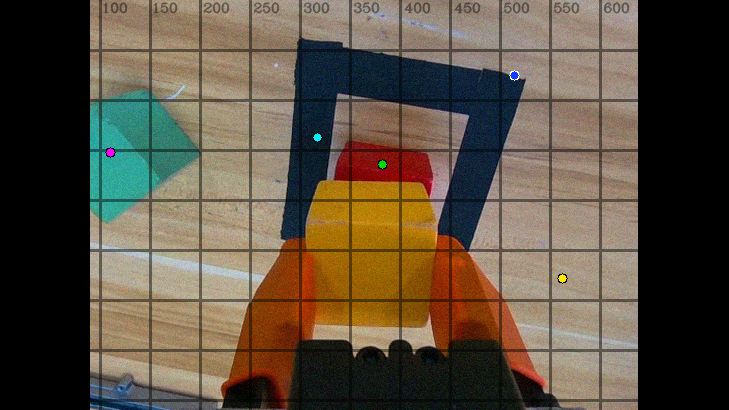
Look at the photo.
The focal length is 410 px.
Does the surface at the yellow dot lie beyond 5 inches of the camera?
yes

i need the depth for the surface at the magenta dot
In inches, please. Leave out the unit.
6.6

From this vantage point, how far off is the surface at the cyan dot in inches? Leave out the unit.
7.9

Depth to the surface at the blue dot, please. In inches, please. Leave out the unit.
7.2

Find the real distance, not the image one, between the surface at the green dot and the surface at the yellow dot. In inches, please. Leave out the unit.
5.0

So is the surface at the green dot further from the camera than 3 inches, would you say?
yes

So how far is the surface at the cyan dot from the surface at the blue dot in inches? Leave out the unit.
3.7

